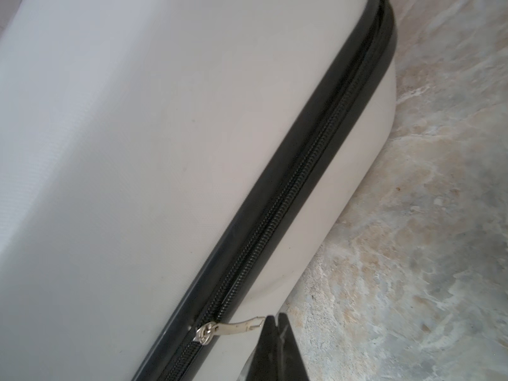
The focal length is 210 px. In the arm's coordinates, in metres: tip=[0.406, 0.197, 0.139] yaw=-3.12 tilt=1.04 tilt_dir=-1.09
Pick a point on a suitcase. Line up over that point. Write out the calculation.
Suitcase: at (184, 130)
Where the gripper would land: (354, 316)
Gap right in the picture ≈ 0.008 m (as if seen from straight overhead; perspective puts the point's pixel left of the landing spot)
Gap up in the picture ≈ 0.059 m
Picture right, in the arm's axes = (cos(yaw), sin(yaw)) = (cos(-3.12), sin(-3.12)) = (-1.000, -0.022)
Picture up, in the arm's axes = (-sin(yaw), cos(yaw)) = (0.022, -1.000)
Move = gap right · picture right + gap up · picture up = 0.008 · (-1.000, -0.022) + 0.059 · (0.022, -1.000) = (-0.007, -0.059) m
Goal = tip + move = (0.406, 0.197) + (-0.007, -0.059) = (0.399, 0.138) m
Distance to move = √((-0.007)² + (-0.059)²) = 0.059 m
Lined up already (within 0.02 m)? 0.059 ≥ 0.02, so no
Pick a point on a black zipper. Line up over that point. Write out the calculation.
Black zipper: at (220, 303)
Where the gripper would land: (354, 316)
Gap right in the picture ≈ -0.027 m
Gap up in the picture ≈ 0.010 m
Picture right, in the arm's axes = (cos(yaw), sin(yaw)) = (cos(-3.12), sin(-3.12)) = (-1.000, -0.022)
Picture up, in the arm's axes = (-sin(yaw), cos(yaw)) = (0.022, -1.000)
Move = gap right · picture right + gap up · picture up = -0.027 · (-1.000, -0.022) + 0.010 · (0.022, -1.000) = (0.027, -0.009) m
Goal = tip + move = (0.406, 0.197) + (0.027, -0.009) = (0.433, 0.188) m
Distance to move = √(0.027² + (-0.009)²) = 0.028 m
Lined up already (within 0.02 m)? 0.028 ≥ 0.02, so no
